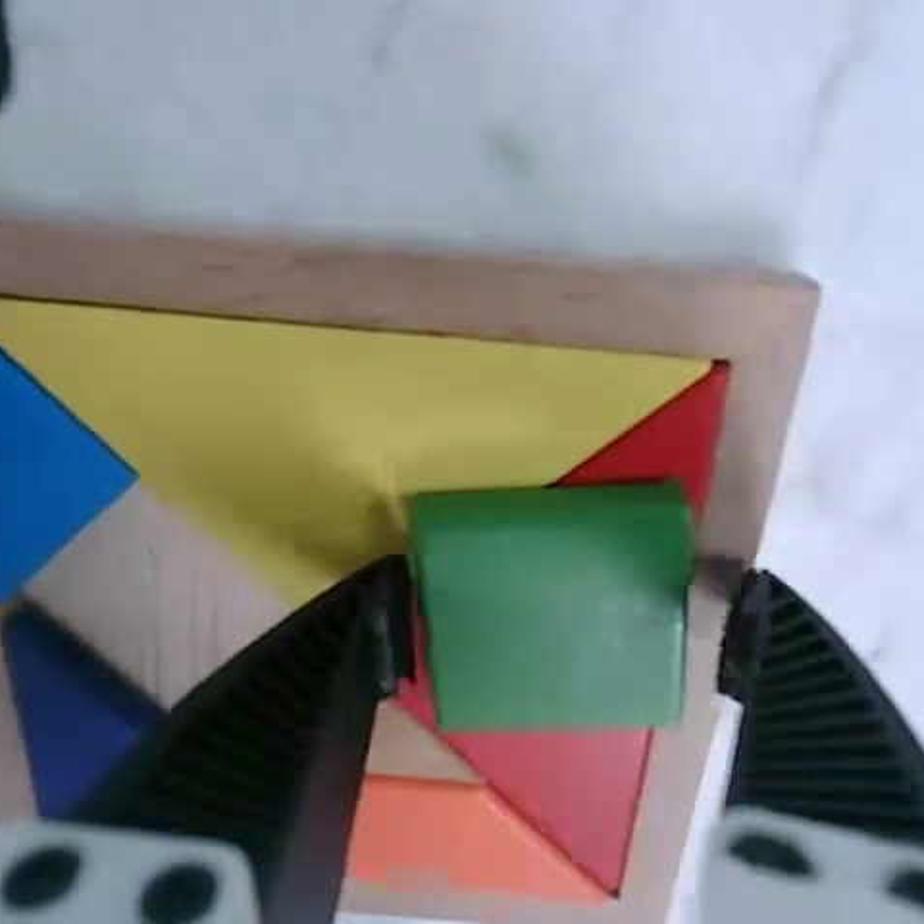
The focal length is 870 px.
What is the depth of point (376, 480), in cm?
12.1
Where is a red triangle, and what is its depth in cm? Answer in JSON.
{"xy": [570, 780], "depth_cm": 14.3}
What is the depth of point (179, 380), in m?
0.115
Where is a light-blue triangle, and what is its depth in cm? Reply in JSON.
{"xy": [45, 476], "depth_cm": 12.4}
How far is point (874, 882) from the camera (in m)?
0.071
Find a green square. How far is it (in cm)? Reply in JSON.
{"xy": [553, 588], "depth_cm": 11.9}
